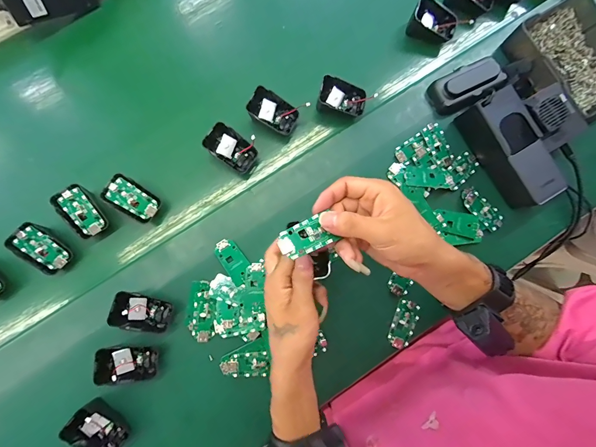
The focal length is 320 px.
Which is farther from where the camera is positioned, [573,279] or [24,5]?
[573,279]

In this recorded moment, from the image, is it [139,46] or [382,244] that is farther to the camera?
[139,46]

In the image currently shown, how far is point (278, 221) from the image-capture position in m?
0.444

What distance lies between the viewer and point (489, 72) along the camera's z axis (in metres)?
0.455

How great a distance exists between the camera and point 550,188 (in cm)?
41.0

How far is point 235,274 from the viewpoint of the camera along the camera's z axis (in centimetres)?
42.0

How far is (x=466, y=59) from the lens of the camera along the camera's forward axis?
47.1 centimetres

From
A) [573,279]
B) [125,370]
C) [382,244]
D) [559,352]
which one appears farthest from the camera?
[573,279]

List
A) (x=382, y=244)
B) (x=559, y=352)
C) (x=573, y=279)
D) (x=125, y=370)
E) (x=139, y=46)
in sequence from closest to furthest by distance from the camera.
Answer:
(x=382, y=244), (x=559, y=352), (x=125, y=370), (x=139, y=46), (x=573, y=279)

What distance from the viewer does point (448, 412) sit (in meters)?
0.308

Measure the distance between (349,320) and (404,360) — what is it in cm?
11.8

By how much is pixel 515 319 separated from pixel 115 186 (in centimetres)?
50.4

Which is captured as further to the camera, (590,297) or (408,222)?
(590,297)

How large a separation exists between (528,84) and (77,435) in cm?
75.1

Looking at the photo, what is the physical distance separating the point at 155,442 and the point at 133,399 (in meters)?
0.063

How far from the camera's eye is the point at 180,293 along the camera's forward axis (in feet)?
1.358

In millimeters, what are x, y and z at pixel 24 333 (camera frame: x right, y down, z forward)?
(-368, 148, 424)

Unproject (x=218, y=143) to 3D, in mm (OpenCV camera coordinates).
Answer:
(-109, -109, 431)

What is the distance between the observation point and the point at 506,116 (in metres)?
0.409

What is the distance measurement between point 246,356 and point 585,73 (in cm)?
63.9

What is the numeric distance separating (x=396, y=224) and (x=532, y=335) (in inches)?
8.43

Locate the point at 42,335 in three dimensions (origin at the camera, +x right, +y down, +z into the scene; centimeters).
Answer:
(-34.7, 15.1, 42.7)

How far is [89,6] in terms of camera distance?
48.6 cm
